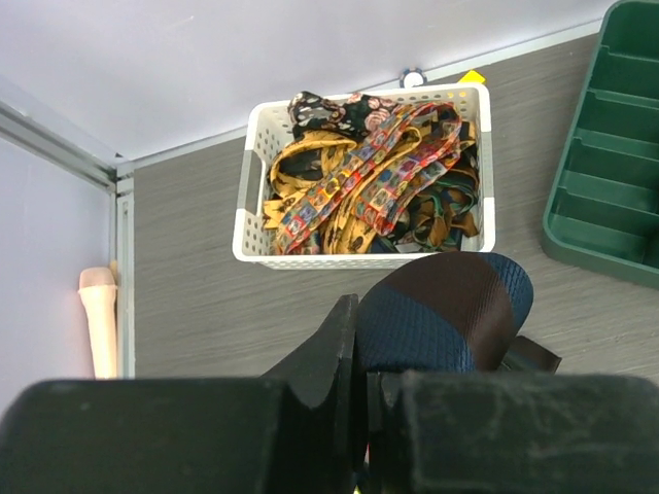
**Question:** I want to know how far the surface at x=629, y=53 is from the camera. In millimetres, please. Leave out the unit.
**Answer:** 506

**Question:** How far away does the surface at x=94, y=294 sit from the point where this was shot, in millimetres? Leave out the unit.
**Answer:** 660

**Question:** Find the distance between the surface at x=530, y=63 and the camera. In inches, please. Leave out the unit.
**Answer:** 22.5

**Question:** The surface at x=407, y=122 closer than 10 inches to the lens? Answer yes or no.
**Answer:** no

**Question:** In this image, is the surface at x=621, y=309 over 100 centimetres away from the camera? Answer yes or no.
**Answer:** no

